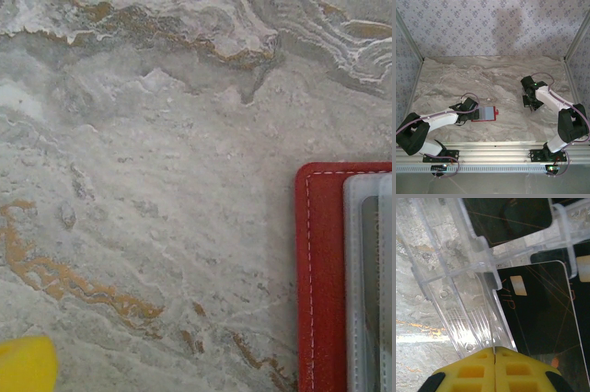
> I need to line up with the red cover located at column 318, row 303. How far sideways?
2.3 cm right
> How far forward must the end effector still travel before its fingertips draw even with the red cover located at column 318, row 303?
1.4 cm
